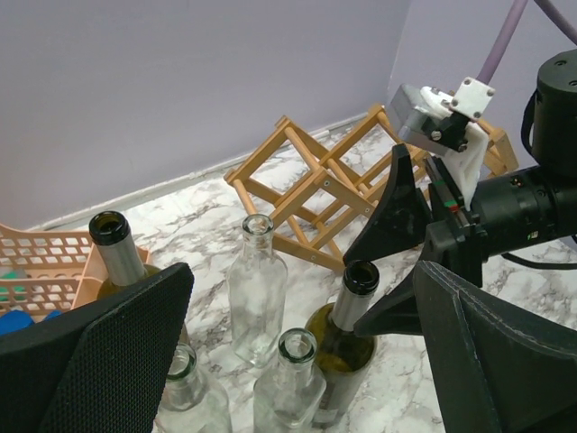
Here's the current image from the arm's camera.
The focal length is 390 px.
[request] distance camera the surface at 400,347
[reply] 567 mm.
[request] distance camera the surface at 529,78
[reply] 724 mm.
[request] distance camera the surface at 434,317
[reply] 123 mm.
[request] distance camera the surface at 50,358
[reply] 73 mm.
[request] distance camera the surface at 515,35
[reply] 716 mm.
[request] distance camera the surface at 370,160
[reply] 880 mm.
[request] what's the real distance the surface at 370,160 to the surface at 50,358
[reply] 854 mm.
